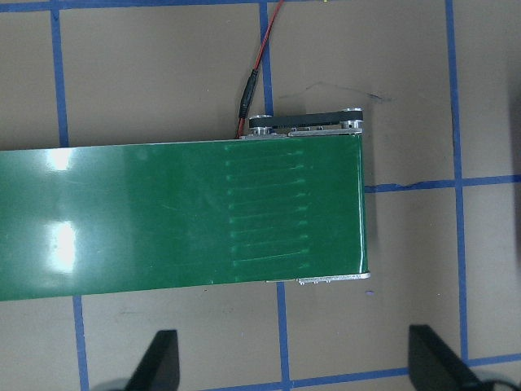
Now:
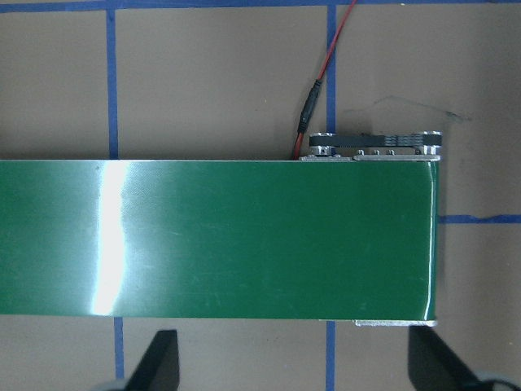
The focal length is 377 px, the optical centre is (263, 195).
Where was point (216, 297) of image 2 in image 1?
[171, 269]
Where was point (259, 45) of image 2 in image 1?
[199, 39]
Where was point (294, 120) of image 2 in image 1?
[235, 106]
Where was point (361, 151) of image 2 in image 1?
[294, 129]
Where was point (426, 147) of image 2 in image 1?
[349, 122]
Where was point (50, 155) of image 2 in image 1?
[0, 150]
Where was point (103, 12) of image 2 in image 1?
[47, 12]
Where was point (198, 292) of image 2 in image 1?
[154, 266]
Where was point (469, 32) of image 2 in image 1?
[382, 24]
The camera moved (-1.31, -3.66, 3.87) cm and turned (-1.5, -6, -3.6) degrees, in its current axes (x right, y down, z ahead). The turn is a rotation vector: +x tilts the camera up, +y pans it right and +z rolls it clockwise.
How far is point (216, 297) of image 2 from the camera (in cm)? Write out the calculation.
In image 1: (171, 269)
Lens distortion: small
Without the rotation = (171, 269) rotated by (1.5, 6, 3.6) degrees = (208, 253)
Parallax in y = 253 - 297 = -44 px
Pixels from centre = 253 - 195 = 58 px
Depth = (focal length * move down - pixels from centre * move ahead) / parallax = (377 * (-3.66) - 58 * 3.87) / (-44) = (-1379.82 - 224.46) / (-44) = -1604.28 / (-44) = 36.5 cm
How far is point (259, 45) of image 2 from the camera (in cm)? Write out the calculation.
In image 1: (199, 39)
Lens distortion: small
Without the rotation = (199, 39) rotated by (1.5, 6, 3.6) degrees = (249, 27)
Parallax in y = 27 - 45 = -18 px
Pixels from centre = 27 - 195 = -168 px
Depth = (focal length * move down - pixels from centre * move ahead) / parallax = (377 * (-3.66) - (-168) * 3.87) / (-18) = (-1379.82 - (-650.16)) / (-18) = -729.66 / (-18) = 40.5 cm
